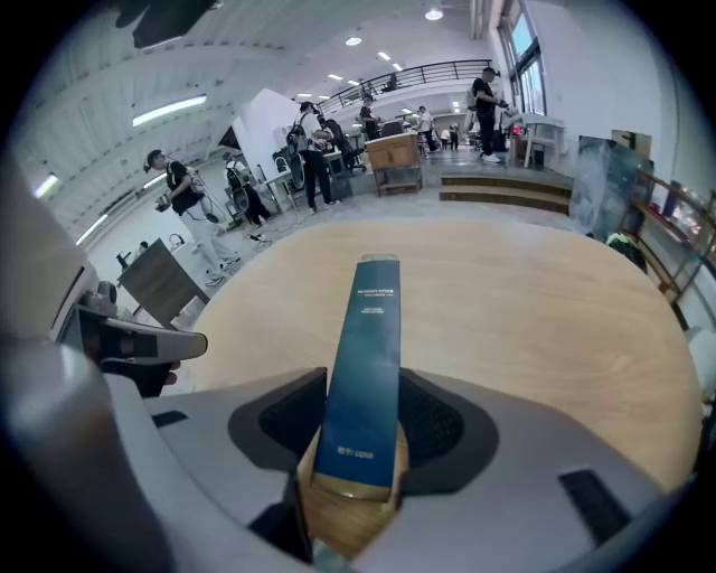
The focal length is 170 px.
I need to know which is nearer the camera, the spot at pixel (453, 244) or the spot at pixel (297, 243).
The spot at pixel (453, 244).
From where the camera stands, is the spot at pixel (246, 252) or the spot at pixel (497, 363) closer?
The spot at pixel (497, 363).
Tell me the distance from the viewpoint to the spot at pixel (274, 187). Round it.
3.1 meters.
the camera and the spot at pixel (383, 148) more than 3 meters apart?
No.
